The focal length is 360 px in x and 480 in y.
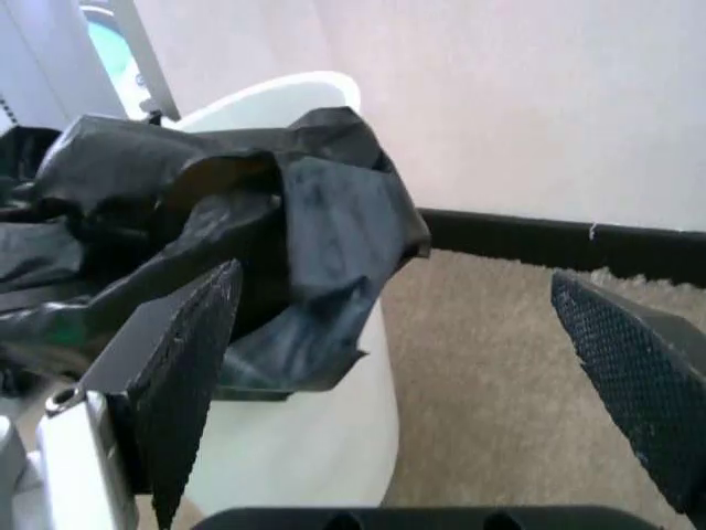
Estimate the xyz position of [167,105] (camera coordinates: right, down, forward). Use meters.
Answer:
(-0.548, -0.361, 1.060)

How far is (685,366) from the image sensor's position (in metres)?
0.073

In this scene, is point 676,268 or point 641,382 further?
point 676,268

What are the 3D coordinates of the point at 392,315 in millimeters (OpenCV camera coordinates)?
(59, 51, 505)

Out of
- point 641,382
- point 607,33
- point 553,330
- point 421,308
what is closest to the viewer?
point 641,382

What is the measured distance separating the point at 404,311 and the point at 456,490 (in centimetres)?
20.4

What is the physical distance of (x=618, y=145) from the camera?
1.212 feet

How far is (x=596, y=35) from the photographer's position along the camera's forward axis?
1.104ft

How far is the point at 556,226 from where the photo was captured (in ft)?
1.469

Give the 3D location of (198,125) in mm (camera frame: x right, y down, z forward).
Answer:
(-149, -104, 348)

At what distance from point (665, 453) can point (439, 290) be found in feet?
1.427

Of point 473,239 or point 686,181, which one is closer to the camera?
point 686,181

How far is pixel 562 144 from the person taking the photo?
0.398 meters

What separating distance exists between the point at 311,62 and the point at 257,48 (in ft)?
0.346

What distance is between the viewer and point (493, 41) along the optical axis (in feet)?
1.267

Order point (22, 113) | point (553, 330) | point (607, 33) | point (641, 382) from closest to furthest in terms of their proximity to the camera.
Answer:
point (641, 382) < point (607, 33) < point (553, 330) < point (22, 113)

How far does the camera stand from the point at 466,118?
444 millimetres

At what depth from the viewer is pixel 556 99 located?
1.248 ft

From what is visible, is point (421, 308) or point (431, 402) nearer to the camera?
point (431, 402)

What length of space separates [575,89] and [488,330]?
0.718ft

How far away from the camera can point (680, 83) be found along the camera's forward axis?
321 mm

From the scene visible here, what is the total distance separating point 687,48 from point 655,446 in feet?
1.190

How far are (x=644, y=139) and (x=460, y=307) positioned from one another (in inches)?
9.29
